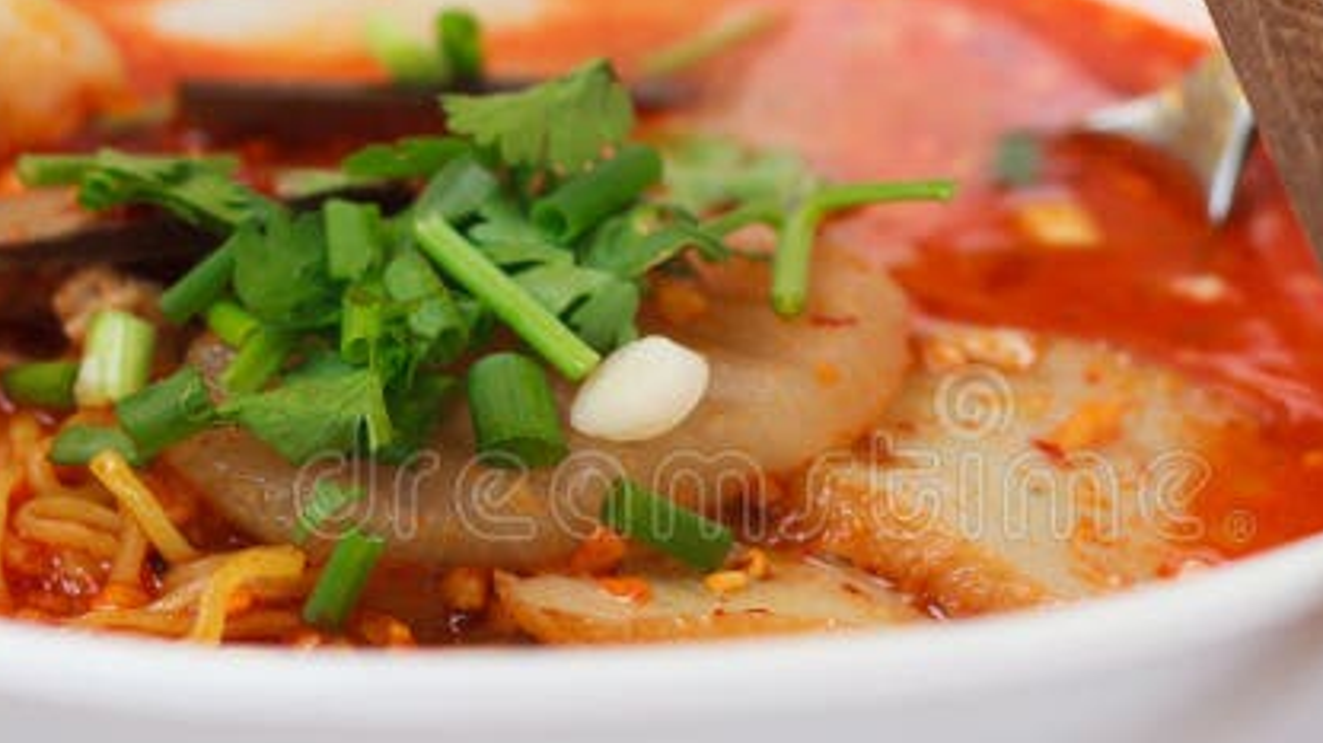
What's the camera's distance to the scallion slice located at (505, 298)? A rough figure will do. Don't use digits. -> Thirty centimetres.
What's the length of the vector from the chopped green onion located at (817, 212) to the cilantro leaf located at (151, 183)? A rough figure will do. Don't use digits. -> Five centimetres.
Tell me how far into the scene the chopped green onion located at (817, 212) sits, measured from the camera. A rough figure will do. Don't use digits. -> Thirty-two centimetres.
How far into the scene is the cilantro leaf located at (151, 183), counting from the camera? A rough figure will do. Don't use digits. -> Thirty-two centimetres.
